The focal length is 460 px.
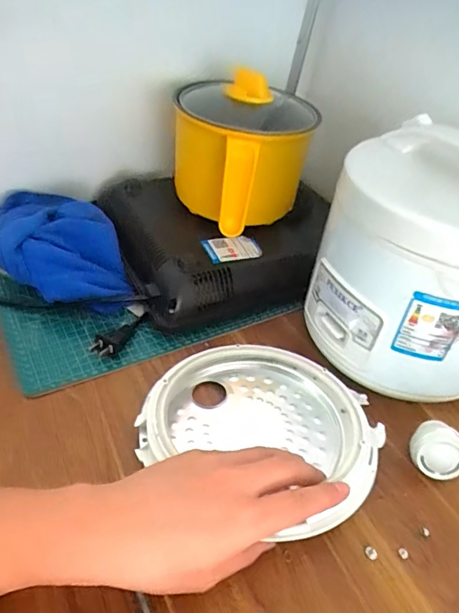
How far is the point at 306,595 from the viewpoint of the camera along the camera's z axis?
1.067ft

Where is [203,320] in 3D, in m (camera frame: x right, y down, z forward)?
(-0.029, 0.015, 0.515)

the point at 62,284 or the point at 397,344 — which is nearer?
the point at 397,344

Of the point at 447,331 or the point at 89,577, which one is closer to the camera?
the point at 89,577

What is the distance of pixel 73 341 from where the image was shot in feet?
1.57

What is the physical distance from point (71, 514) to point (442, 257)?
1.016 ft

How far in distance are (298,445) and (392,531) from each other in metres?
0.10

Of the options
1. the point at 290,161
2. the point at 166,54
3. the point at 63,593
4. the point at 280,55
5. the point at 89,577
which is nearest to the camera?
the point at 89,577

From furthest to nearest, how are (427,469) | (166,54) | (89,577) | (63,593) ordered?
(166,54) > (427,469) > (63,593) > (89,577)

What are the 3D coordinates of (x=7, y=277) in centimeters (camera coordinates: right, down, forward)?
(-26.0, -3.4, 54.2)

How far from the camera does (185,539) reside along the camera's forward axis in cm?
27.0

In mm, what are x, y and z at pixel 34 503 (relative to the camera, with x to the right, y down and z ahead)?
(-119, 120, 282)

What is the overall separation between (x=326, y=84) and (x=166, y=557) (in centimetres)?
69.7

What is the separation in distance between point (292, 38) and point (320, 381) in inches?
18.86

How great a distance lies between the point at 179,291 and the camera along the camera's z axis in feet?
1.64

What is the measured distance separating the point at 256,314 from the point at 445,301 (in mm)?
218

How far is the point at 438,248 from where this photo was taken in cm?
34.7

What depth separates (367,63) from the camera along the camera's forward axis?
76.4 cm

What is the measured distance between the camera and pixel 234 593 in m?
0.32

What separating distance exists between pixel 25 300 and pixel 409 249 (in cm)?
40.0

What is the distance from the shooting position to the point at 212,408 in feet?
1.41

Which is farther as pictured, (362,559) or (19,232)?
(19,232)

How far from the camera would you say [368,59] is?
0.76 metres
